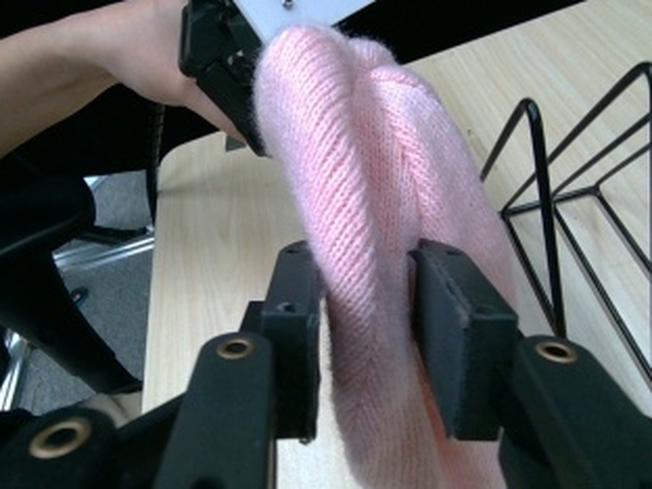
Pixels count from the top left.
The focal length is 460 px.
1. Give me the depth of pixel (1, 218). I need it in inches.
15.7 inches
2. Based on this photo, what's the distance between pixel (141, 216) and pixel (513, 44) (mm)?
1272 millimetres
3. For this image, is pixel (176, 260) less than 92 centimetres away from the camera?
yes
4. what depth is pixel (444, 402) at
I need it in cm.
8.4 centimetres
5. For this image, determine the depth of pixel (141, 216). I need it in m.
1.434 metres
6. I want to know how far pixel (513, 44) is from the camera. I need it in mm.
418 millimetres
